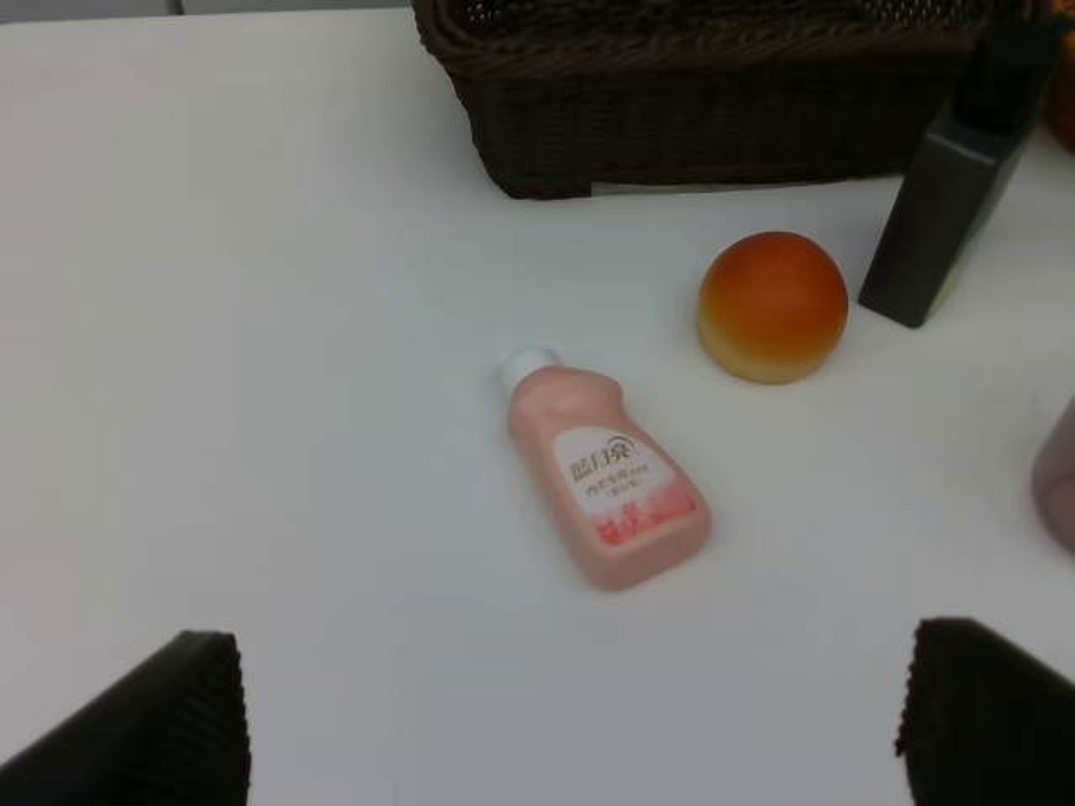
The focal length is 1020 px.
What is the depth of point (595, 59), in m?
0.464
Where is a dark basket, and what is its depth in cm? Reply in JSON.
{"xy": [583, 93], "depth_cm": 48.7}
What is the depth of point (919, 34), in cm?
46.4
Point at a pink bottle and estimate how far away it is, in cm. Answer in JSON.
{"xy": [632, 516], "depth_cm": 39.9}
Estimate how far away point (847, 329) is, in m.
0.497
